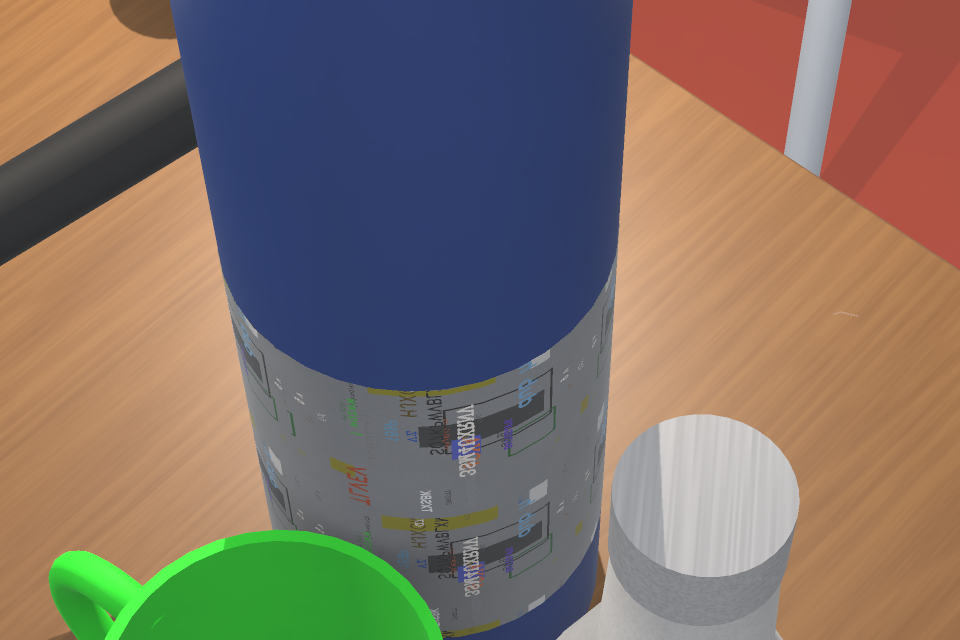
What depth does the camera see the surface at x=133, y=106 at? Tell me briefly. Around 21.2 inches.
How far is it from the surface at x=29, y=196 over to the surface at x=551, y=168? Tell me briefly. Straight line: 7.2 inches.
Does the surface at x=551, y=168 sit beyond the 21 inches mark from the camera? no
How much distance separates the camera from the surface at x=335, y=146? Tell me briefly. About 15.1 inches.
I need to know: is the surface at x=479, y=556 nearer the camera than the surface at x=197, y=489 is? yes
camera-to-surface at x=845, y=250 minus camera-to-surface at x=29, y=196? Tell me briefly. The surface at x=845, y=250 sits 4.9 inches further back.
